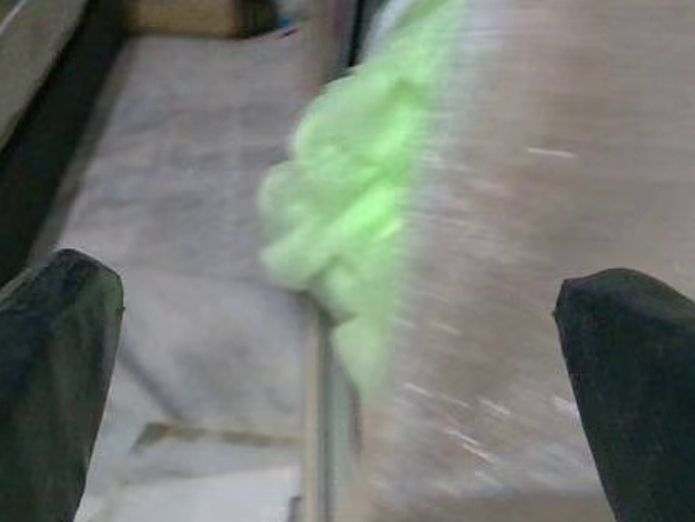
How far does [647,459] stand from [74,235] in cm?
111.3

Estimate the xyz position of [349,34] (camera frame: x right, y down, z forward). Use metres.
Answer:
(0.001, -0.328, 0.989)

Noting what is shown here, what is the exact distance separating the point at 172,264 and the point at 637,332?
1.02 metres

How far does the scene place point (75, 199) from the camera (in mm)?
1146

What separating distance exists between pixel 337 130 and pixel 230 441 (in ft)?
1.36

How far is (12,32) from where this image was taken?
3.074 ft

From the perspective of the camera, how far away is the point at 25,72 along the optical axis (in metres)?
0.99

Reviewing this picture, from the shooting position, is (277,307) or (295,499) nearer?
(295,499)

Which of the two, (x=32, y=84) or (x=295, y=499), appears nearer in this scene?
(x=295, y=499)

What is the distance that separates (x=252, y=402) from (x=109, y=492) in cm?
21.1

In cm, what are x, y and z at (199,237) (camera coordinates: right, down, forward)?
(-24.6, -3.8, 110.7)

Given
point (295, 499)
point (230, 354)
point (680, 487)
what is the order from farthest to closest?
point (230, 354) → point (295, 499) → point (680, 487)

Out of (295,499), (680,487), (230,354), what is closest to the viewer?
(680,487)

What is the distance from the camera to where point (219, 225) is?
113.2 cm

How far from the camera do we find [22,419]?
6.2 centimetres

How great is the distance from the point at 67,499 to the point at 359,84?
2.238 feet

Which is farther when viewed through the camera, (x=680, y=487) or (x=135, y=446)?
(x=135, y=446)

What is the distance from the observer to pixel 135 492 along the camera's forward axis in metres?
0.81

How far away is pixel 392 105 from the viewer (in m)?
0.69

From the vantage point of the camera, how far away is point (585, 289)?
98mm

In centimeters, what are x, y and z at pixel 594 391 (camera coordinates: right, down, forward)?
(3.3, 1.7, 9.5)

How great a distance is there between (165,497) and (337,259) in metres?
0.35

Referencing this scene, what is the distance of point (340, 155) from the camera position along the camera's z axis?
74.3 centimetres
